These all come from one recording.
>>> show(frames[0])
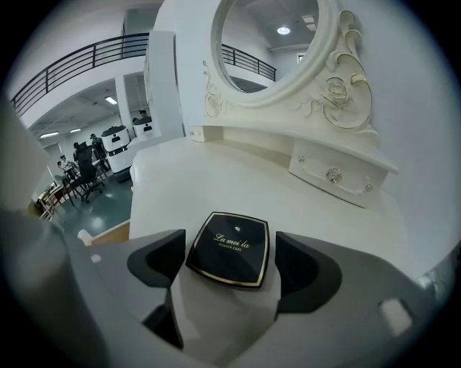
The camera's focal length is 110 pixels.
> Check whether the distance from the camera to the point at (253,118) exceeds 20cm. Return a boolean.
true
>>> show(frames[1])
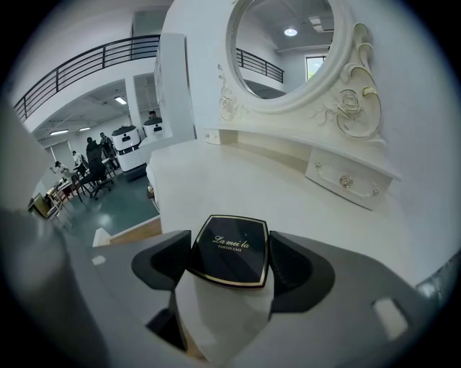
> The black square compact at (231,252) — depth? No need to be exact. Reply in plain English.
The scene depth at the black square compact at (231,252) is 9cm.
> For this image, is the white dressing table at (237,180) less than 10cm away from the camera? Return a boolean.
false
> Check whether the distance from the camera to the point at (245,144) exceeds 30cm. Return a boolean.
true
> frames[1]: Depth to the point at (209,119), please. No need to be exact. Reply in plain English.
Along the camera's viewing axis, the point at (209,119) is 75cm out.
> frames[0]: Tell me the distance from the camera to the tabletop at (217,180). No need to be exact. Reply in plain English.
The depth of the tabletop at (217,180) is 22cm.
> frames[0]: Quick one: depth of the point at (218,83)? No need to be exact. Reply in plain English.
The estimated depth of the point at (218,83) from the camera is 40cm.
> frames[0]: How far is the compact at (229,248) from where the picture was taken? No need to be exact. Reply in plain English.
The camera sees the compact at (229,248) at a depth of 10cm.
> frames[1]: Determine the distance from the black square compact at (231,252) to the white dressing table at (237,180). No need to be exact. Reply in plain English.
The segment joining the black square compact at (231,252) and the white dressing table at (237,180) has a length of 17cm.
